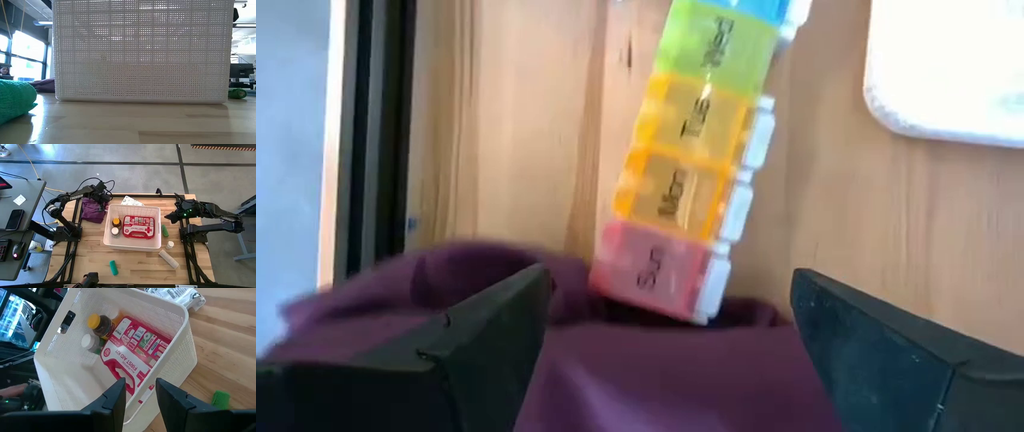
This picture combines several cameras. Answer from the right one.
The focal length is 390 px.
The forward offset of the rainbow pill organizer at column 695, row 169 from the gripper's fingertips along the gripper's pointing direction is 0.056m.
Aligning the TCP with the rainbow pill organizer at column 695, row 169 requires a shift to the right.
